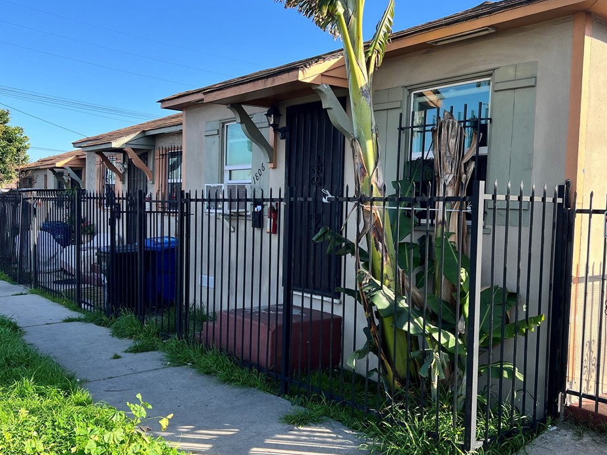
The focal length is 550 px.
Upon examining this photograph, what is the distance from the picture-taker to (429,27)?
5166mm

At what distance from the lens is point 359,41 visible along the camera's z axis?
15.9 ft

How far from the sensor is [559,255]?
4543 millimetres

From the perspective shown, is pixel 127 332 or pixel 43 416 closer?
pixel 43 416

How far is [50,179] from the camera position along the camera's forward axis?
2027cm

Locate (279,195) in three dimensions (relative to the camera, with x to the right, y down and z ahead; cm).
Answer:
(-23, -31, 544)

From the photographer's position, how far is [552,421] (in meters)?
4.54

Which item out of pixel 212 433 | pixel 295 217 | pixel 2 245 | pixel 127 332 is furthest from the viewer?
pixel 2 245

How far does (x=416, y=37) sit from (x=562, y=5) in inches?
54.1

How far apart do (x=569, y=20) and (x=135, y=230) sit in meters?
6.43

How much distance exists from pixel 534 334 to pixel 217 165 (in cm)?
574

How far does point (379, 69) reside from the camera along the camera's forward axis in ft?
19.9

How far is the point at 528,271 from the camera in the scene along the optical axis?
4.28 m

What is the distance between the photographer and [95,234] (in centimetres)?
1010

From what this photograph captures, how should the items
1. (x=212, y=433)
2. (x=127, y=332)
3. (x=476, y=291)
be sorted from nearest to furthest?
(x=476, y=291) → (x=212, y=433) → (x=127, y=332)

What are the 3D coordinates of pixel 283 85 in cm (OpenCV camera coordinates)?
(-22, -162, 634)

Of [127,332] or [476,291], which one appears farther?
[127,332]

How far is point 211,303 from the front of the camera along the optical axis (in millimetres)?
8686

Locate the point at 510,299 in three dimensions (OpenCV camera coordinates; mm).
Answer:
(1750, 609, 4645)

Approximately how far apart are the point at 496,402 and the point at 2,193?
12870mm

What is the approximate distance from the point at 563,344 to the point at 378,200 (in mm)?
1989

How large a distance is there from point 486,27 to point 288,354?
3579 mm

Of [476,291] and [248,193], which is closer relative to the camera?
[476,291]
